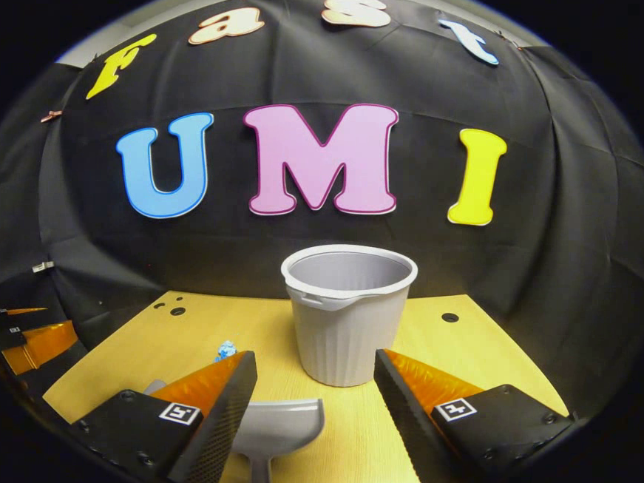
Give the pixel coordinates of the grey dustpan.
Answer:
[270, 432]

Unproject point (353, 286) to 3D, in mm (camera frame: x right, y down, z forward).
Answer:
(65, 103, 469)

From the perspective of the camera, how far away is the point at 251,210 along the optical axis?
588 mm

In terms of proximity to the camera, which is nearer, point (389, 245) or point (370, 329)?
point (370, 329)

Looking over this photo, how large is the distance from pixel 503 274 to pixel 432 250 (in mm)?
303

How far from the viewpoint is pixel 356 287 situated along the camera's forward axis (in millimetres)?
467

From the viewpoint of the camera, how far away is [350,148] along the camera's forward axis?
1.681 feet

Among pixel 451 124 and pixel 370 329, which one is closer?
pixel 370 329

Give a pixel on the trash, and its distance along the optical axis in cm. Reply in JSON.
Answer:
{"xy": [225, 348], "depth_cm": 43.6}

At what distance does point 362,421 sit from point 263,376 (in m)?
0.216

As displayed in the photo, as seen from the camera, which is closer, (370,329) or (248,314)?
(370,329)

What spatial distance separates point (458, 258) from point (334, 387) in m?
0.502

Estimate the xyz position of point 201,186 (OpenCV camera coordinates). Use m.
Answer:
(-0.319, -0.172, 0.558)

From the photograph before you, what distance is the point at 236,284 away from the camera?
0.679 meters

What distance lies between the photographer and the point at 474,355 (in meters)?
0.378

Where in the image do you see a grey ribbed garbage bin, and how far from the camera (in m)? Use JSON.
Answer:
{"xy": [347, 316], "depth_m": 0.290}

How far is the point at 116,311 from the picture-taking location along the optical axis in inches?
23.41

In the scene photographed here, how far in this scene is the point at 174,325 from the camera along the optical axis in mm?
528

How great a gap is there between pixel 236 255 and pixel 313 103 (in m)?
0.505

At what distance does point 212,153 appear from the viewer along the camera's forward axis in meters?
0.531
